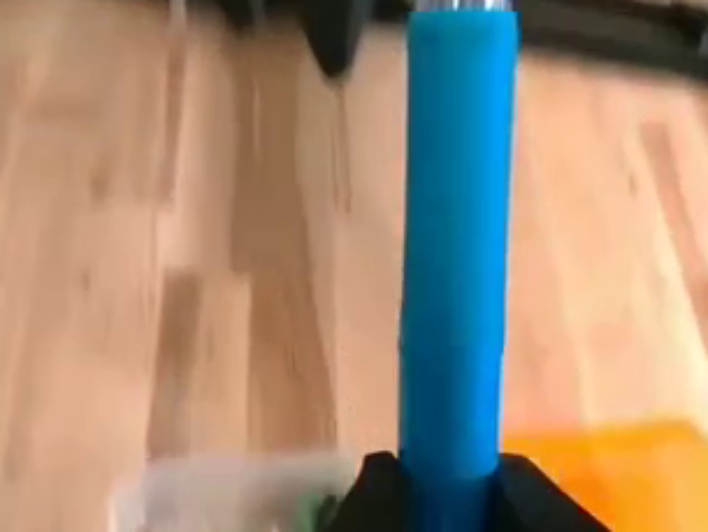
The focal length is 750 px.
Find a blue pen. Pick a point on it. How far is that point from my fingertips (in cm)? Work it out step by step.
Where the fingertips would meet: at (445, 485), depth ≈ 10.9 cm
Blue pen: at (460, 29), depth ≈ 8.5 cm
Forward = object depth - fingertip depth = 8.5 - 10.9 = -2.4 cm
Right of the fingertips ≈ -0.1 cm
Down from the fingertips ≈ -5.6 cm
Straight-line distance = √(forward² + right² + down²) = √((-2.4)² + (-0.1)² + (-5.6)²) = 6.1 cm
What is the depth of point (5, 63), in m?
0.427
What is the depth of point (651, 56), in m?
0.566
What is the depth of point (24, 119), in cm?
41.0
